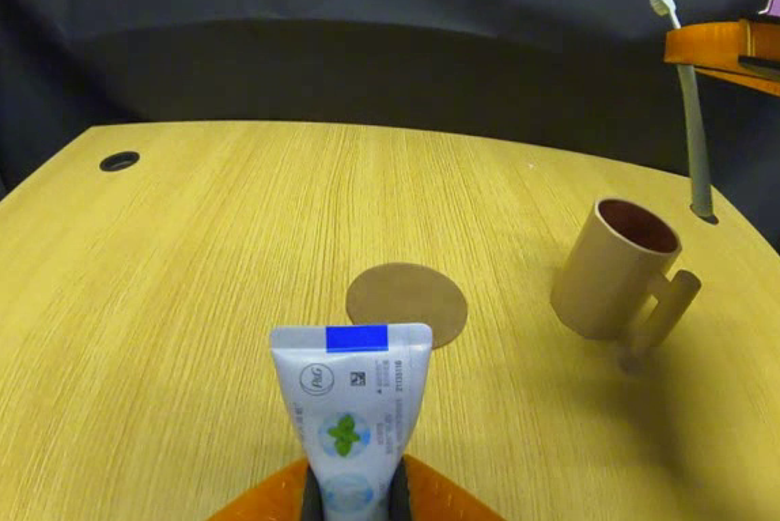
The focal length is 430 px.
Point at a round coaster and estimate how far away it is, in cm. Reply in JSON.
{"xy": [406, 302], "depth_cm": 34.6}
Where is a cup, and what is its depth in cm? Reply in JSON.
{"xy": [614, 271], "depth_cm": 26.6}
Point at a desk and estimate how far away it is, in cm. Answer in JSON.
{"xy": [68, 363], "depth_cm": 27.7}
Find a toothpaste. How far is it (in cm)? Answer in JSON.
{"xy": [351, 431], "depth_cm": 11.9}
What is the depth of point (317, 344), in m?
0.113
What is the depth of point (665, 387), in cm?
29.0
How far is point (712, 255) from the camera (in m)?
0.423
